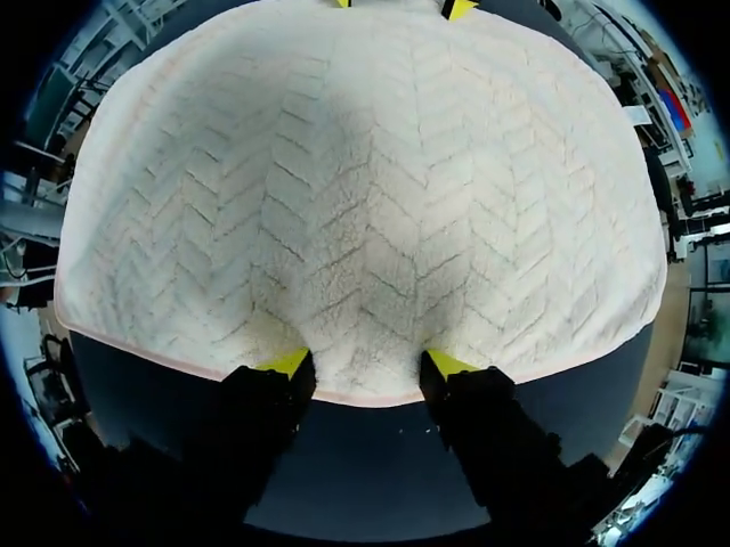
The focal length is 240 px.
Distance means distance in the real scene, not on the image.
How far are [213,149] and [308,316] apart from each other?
107 millimetres

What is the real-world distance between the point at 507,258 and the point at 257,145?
0.453 feet

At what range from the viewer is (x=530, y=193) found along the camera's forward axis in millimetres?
105

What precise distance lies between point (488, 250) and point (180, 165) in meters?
0.179

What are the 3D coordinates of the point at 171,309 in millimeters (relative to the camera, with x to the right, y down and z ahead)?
(-111, 22, 99)

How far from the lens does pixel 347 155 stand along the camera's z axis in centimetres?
10.3

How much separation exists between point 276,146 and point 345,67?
2.63 inches

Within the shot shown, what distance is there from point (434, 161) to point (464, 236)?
39 mm

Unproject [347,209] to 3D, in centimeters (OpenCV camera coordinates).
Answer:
(-1.0, -2.7, 10.2)

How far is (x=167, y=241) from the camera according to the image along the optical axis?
0.100 metres

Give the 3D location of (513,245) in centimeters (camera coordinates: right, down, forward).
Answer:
(7.1, -1.2, 10.4)

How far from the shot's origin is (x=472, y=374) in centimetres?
7.5

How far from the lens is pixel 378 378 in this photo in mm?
101

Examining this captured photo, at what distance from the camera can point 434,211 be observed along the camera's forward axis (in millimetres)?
103

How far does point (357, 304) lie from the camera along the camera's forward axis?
101 millimetres

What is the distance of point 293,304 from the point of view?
0.331 ft

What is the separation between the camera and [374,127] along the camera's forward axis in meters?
0.104

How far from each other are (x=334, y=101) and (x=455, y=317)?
0.409 feet
